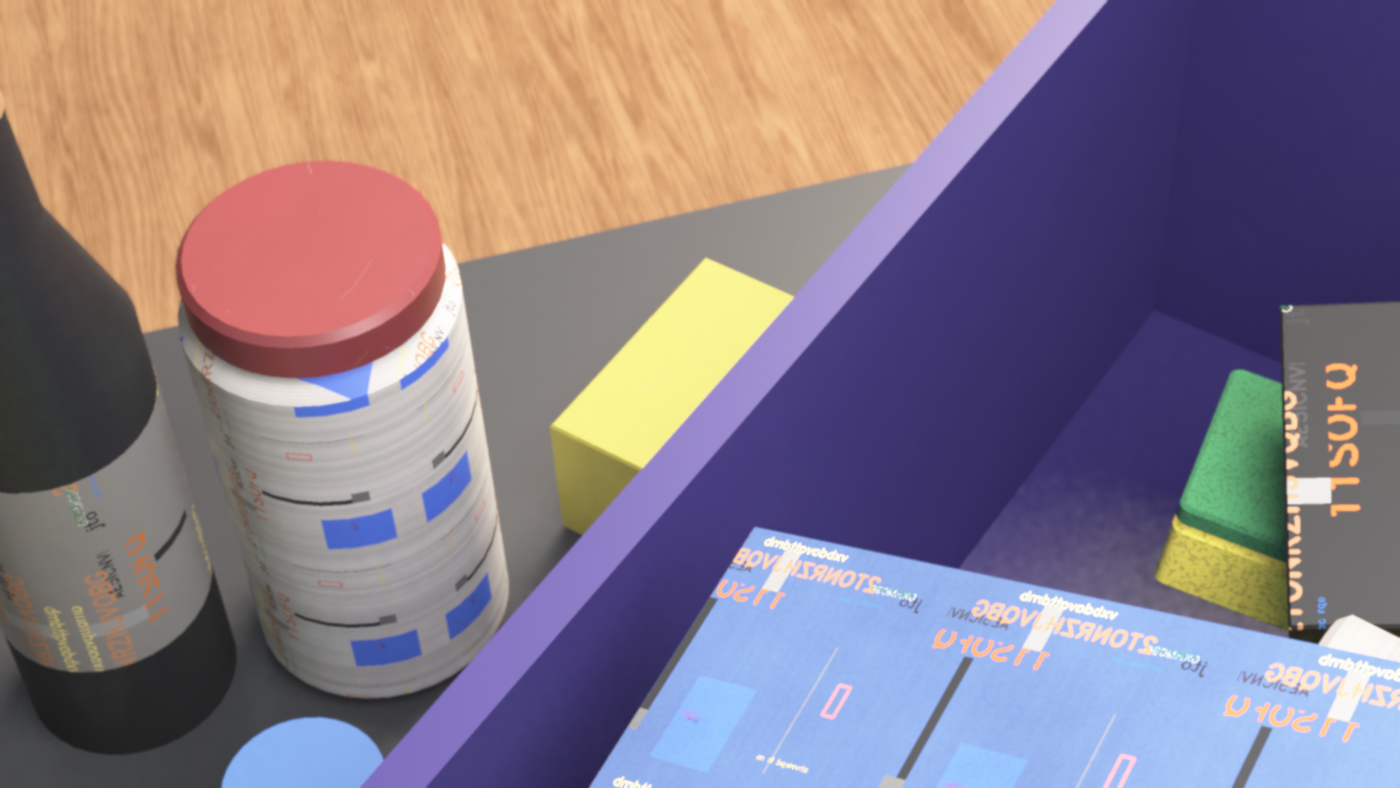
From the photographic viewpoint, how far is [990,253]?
655mm

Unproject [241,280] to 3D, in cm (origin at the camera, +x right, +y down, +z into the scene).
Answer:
(-11.4, -2.8, 62.6)

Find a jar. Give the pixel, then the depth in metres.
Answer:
(345,424), 0.631 metres

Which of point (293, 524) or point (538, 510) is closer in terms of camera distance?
point (293, 524)

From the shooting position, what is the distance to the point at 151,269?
5.607 feet

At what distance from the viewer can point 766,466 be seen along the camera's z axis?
0.583 meters

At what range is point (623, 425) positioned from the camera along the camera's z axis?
727 millimetres

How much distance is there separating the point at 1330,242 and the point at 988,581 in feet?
0.990

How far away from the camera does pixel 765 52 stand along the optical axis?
6.017ft

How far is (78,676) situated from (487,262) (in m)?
0.220

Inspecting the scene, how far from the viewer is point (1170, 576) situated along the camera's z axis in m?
0.619

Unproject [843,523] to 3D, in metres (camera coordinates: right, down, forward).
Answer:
(0.037, 0.033, 0.642)

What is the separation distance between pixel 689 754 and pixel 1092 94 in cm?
26.3

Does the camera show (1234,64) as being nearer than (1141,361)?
Yes

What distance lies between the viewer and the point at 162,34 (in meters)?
1.878

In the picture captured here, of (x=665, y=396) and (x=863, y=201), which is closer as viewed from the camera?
(x=665, y=396)

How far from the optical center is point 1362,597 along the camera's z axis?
571 mm

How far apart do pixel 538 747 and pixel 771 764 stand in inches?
3.07
